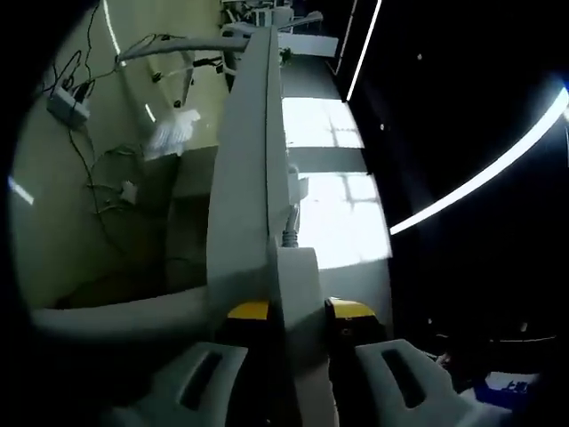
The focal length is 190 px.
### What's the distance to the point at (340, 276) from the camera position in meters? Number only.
2.87

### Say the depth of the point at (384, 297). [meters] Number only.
2.80

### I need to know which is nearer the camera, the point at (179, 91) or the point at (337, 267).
point at (179, 91)

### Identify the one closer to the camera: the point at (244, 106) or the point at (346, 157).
point at (244, 106)

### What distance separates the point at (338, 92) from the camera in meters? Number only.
4.27

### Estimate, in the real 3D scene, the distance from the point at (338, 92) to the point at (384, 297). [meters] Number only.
5.05

